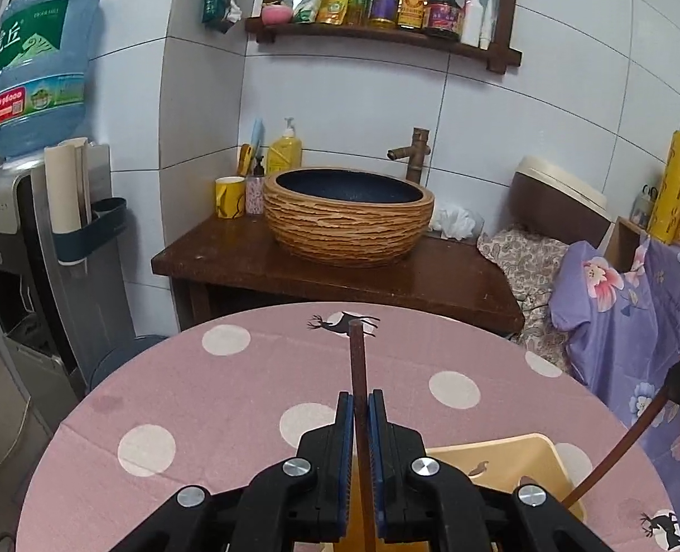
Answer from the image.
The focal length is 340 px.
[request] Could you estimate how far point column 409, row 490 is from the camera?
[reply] ~6.6 cm
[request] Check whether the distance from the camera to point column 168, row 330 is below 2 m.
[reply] yes
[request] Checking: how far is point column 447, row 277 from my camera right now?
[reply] ~70.0 cm
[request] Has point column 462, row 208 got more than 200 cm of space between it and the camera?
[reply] no
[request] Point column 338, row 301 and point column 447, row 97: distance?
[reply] ~66.7 cm
